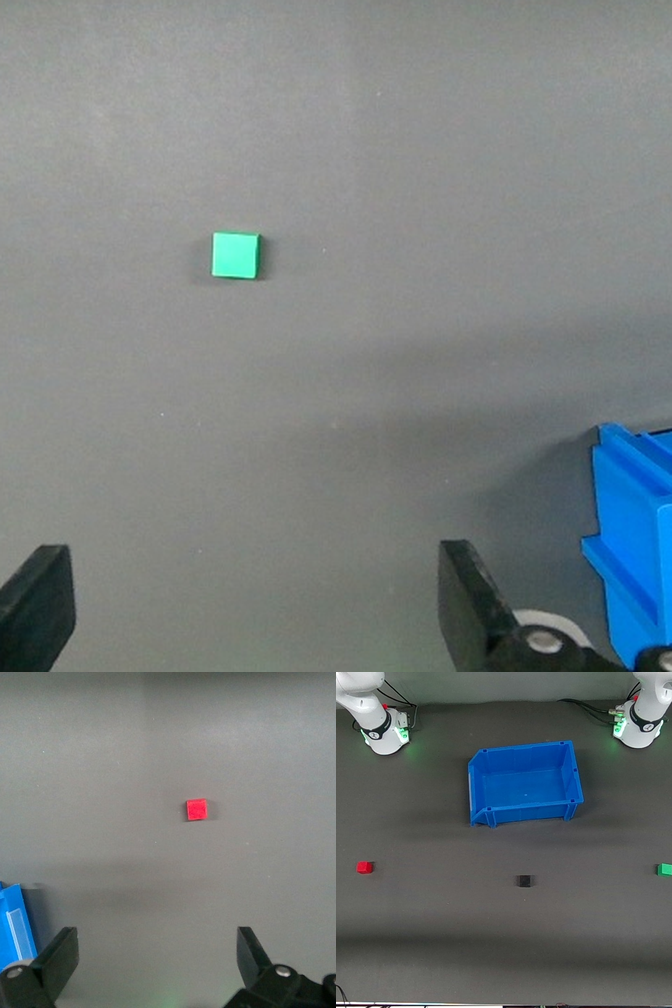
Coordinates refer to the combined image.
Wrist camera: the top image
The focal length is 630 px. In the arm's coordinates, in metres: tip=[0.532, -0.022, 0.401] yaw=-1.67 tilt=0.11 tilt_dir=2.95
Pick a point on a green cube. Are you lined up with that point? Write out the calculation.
Green cube: pixel (238, 256)
Going straight down, the gripper lands at: (290, 326)
Offset right in the picture: about -0.042 m
Offset up in the picture: about 0.064 m
Picture right, in the arm's axes = (cos(yaw), sin(yaw)) = (cos(-1.67), sin(-1.67)) = (-0.099, -0.995)
Picture up, in the arm's axes = (-sin(yaw), cos(yaw)) = (0.995, -0.099)
Move = offset right * picture right + offset up * picture up = -0.042 * (-0.099, -0.995) + 0.064 * (0.995, -0.099) = (0.068, 0.035) m
Target = tip + move = (0.532, -0.022) + (0.068, 0.035) = (0.600, 0.013) m
Length of the move = sqrt(0.068^2 + 0.035^2) = 0.076 m
Lined up (within 0.02 m)? 0.076 >= 0.02, so no
